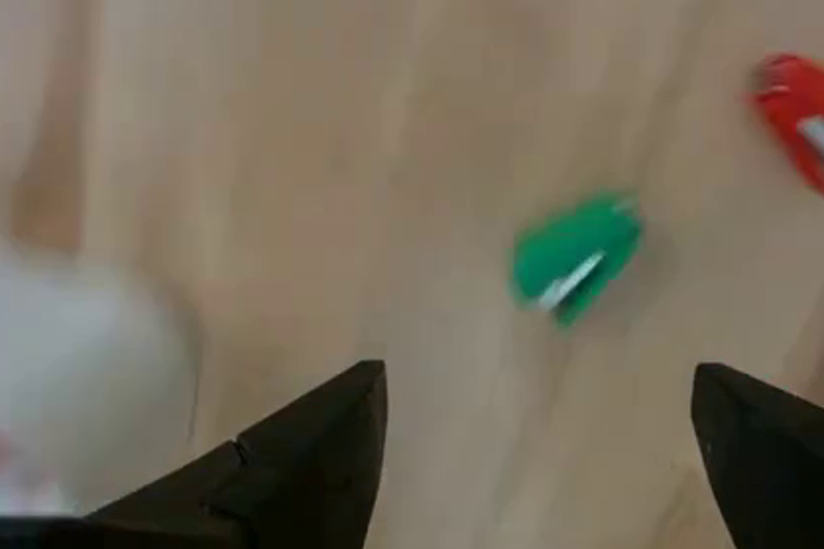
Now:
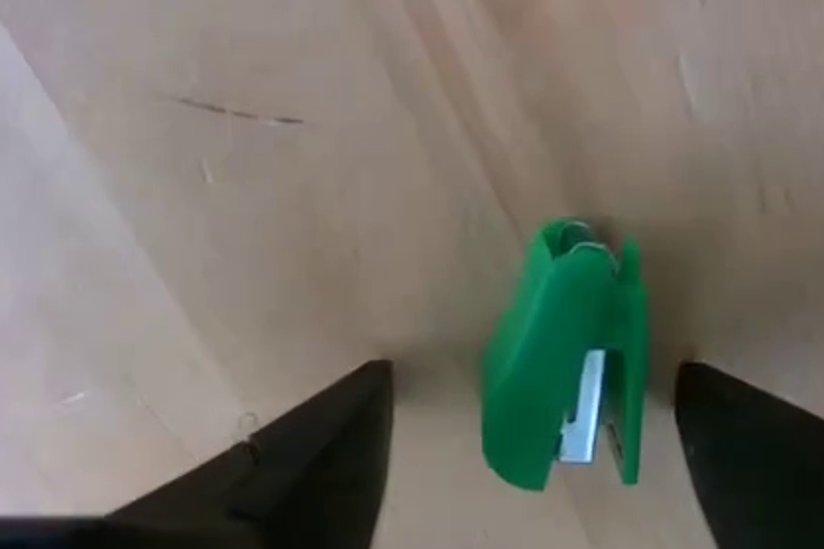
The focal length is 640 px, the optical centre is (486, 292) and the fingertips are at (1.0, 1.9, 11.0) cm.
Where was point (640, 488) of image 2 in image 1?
[569, 333]
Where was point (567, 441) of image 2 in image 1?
[549, 292]
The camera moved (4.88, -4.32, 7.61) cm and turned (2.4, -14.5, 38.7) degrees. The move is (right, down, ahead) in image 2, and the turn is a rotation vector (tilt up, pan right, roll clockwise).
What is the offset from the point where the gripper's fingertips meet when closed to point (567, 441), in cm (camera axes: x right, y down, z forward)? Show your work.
In image 1: (549, 292)
Lens distortion: small
Without the rotation = (549, 292) rotated by (-2.4, 14.5, -38.7) degrees = (702, 221)
Parallax in y = 221 − 441 = -220 px
Pixels from centre = 221 − 292 = -71 px
Depth = (focal length × move down − pixels from centre × move ahead) ÷ parallax = (640 × (-4.32) − (-71) × 7.61) ÷ (-220) = (-2764.8 − (-540.31)) ÷ (-220) = -2224.49 ÷ (-220) = 10.1 cm
Right of the camera = (x − centre x) × depth ÷ focal length = (567 − 486) × 10.1 ÷ 640 = 1.3 cm
Down from the camera = (y − centre y) × depth ÷ focal length = (441 − 292) × 10.1 ÷ 640 = 2.4 cm
From the fingertips = (right, down, depth) − fingertips = (1.3, 2.4, 10.1) − (1.0, 1.9, 11.0) = (0.3, 0.5, -0.9) cm
If I closed now, would that point be between the fingertips? yes
